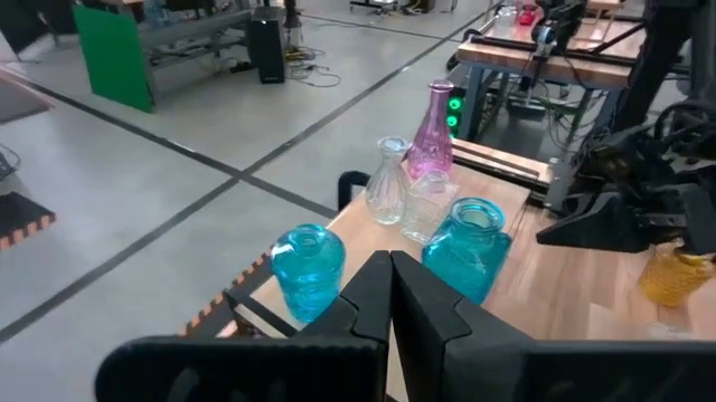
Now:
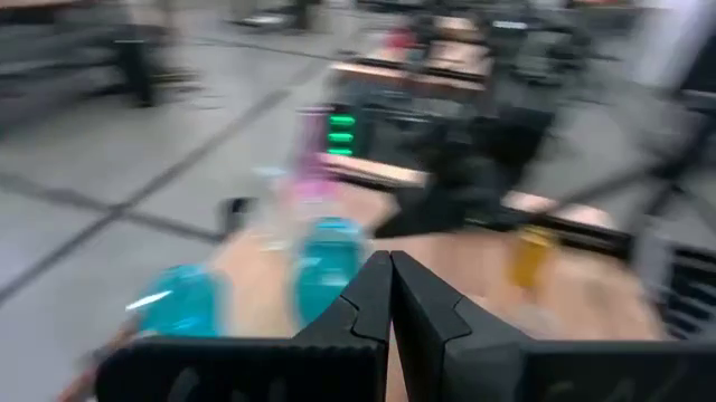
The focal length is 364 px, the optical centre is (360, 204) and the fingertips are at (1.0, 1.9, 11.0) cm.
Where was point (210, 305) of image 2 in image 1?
[335, 264]
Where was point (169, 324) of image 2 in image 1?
[292, 277]
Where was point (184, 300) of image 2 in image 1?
[309, 257]
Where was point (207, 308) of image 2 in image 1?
[331, 267]
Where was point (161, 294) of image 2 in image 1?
[287, 247]
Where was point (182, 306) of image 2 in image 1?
[308, 262]
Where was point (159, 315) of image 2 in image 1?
[284, 267]
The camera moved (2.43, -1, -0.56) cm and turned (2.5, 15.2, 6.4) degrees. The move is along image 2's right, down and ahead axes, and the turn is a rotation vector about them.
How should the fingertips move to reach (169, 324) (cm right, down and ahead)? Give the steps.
Same point in image 1: (292, 277)
Lens distortion: small, but the parallax is too slight for a reliable depth
Depth ≈ 29.1 cm
Right of the camera ≈ -15.4 cm
Down from the camera ≈ 9.8 cm
Offset = (right, down, depth) - fingertips = (-15.4, 9.8, 29.1) - (1.0, 1.9, 11.0) = (-16.4, 7.9, 18.1) cm
Would the fingertips close on that exact spot? no
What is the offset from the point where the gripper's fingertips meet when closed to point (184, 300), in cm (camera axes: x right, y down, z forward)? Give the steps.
Same point in image 1: (309, 257)
Lens distortion: small
With the camera's turn undone = (309, 257) rotated by (-2.5, -15.2, -6.4) degrees = (211, 290)
Disparity in x = 211 - 184 = 27 px
Pixels from centre = 211 - 360 = -149 px
Depth = (focal length × move right - pixels from centre × move ahead) / disparity = (364 × 2.43 - (-149) × (-0.56)) / 27 = (884.52 - 83.44) / 27 = 801.08 / 27 = 29.7 cm
Right of the camera ≈ -14.5 cm
Down from the camera ≈ 8.0 cm
Offset = (right, down, depth) - fingertips = (-14.5, 8.0, 29.7) - (1.0, 1.9, 11.0) = (-15.5, 6.1, 18.7) cm
Would the fingertips close on that exact spot? no
